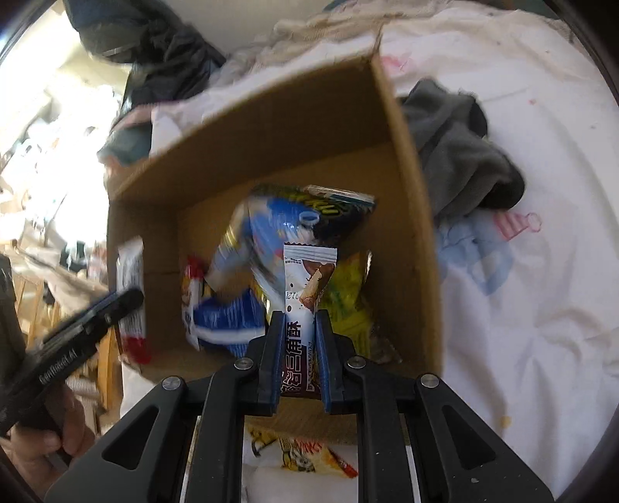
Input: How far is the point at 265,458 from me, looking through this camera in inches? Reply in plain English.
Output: From where the picture was taken, the point at 265,458 is about 4.8 inches away.
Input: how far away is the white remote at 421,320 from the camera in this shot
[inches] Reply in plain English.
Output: No white remote in view, so I can't say.
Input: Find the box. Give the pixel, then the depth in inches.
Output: 271,128, 5.4 inches
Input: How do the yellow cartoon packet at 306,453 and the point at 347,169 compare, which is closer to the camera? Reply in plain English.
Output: Between the yellow cartoon packet at 306,453 and the point at 347,169, the one closer to the camera is the yellow cartoon packet at 306,453.
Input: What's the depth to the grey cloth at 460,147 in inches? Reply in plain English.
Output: The depth of the grey cloth at 460,147 is 5.6 inches.
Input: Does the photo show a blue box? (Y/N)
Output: N
